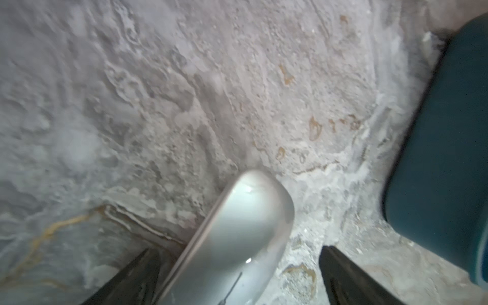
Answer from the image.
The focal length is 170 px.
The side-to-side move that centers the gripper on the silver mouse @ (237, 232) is 0.2 cm to the left.
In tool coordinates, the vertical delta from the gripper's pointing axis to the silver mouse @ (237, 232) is 0.8 cm up.
